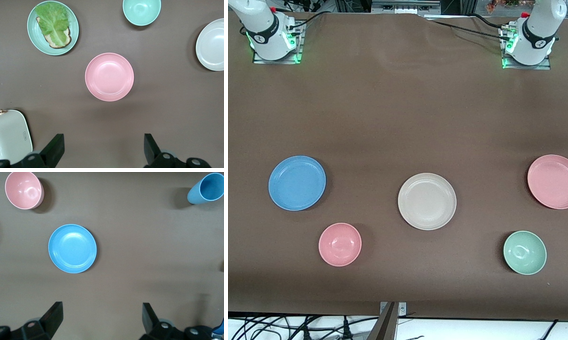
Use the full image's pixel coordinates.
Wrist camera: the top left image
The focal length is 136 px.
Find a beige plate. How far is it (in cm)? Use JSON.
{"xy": [212, 45], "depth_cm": 52.7}
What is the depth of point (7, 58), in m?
0.567
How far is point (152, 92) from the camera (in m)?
0.579
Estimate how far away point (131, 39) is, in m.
0.545
